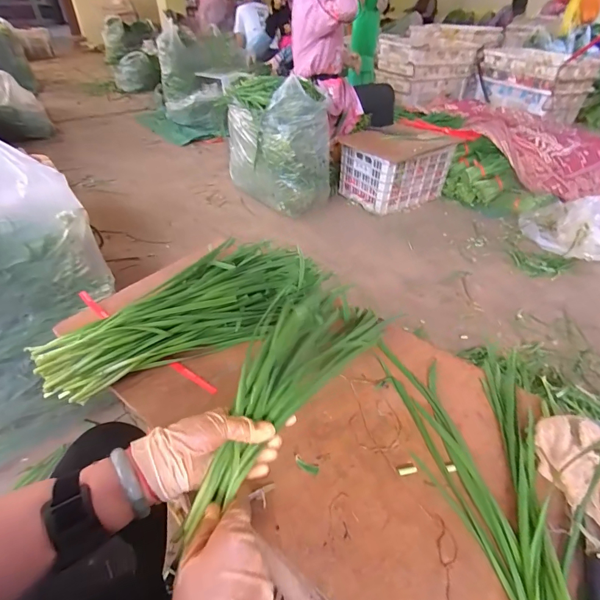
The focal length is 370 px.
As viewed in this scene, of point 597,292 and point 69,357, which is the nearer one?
point 69,357

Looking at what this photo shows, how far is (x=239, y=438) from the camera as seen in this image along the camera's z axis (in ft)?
1.27

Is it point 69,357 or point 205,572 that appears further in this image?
point 69,357

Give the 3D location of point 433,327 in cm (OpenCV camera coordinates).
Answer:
(45.0, 9.2, 125.5)

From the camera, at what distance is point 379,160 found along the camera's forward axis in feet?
5.40

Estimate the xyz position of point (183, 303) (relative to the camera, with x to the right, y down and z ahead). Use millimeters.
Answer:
(-190, 5, 609)

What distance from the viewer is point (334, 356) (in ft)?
1.67

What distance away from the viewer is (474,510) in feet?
1.44

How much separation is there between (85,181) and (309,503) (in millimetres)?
2240

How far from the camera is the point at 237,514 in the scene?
329mm

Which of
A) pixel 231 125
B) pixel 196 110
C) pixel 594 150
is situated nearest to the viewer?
pixel 231 125

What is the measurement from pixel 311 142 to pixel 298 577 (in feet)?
5.18

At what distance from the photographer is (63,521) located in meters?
0.31

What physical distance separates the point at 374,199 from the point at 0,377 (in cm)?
154.7

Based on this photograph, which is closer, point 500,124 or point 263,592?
point 263,592

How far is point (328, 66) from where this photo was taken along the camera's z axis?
1917mm

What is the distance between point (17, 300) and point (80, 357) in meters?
0.33

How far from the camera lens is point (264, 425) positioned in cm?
39.9

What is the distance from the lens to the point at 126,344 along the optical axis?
0.56 m

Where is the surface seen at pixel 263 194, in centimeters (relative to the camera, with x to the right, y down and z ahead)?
(-18.1, -51.9, 182.2)

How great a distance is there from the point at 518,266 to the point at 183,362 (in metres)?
1.44

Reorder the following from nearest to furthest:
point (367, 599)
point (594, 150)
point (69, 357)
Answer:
1. point (367, 599)
2. point (69, 357)
3. point (594, 150)

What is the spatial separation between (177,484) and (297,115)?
1485 mm
